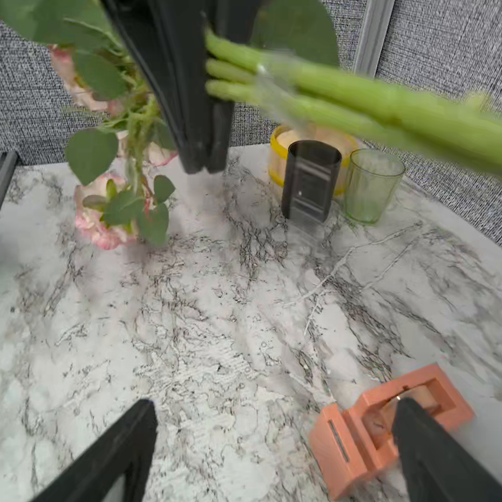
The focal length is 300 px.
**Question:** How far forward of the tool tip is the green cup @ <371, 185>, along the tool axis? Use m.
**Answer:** 0.379 metres along the approach axis.

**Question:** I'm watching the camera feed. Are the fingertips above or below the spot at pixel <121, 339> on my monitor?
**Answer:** In the image, the fingertips are below the spot at pixel <121, 339>.

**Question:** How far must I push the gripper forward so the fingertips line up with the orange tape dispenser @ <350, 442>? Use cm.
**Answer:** The orange tape dispenser @ <350, 442>: 6.7 centimetres.

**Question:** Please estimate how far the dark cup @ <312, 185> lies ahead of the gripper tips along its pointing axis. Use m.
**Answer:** 0.367 metres forward.

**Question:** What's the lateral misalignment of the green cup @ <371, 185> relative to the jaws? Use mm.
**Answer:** Probably 137 millimetres right.

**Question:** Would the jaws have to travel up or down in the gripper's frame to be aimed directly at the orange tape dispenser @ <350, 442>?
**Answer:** Move down.

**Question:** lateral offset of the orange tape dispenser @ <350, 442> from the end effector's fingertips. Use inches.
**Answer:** Looks like 1.9 inches right.

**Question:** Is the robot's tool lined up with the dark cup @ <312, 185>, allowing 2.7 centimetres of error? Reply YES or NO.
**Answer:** NO

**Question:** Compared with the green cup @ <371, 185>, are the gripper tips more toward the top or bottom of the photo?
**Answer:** The gripper tips are closer to the bottom edge than the green cup @ <371, 185>.

